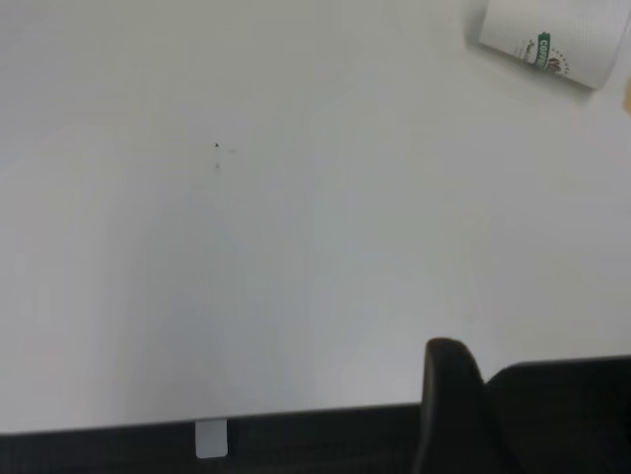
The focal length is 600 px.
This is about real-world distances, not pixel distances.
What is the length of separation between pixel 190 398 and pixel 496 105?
379mm

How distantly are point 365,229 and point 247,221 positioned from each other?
102 millimetres

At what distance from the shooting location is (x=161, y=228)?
0.518 metres

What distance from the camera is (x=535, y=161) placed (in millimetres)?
552

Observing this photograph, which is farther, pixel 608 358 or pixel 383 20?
pixel 383 20

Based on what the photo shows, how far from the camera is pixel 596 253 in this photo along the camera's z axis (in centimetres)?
52.3

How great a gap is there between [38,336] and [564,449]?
45.97 inches

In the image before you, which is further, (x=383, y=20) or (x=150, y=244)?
(x=383, y=20)

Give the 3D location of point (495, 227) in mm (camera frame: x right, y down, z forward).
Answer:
(151, -15, 528)

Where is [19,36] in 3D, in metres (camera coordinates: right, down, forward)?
(-0.289, -0.199, 0.582)

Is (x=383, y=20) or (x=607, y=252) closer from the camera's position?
(x=607, y=252)

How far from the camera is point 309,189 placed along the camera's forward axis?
0.536 meters

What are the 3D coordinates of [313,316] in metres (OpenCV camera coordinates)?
(-0.008, 0.060, 0.496)

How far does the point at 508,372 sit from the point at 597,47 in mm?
287

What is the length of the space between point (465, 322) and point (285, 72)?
286 mm

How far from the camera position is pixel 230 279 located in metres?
0.505

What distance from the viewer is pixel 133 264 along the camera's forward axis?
1.662ft

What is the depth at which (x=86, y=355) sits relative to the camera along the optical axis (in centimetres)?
47.9

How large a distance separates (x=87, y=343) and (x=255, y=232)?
6.33 inches

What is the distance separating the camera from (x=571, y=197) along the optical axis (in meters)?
0.540

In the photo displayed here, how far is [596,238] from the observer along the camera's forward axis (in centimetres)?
52.7
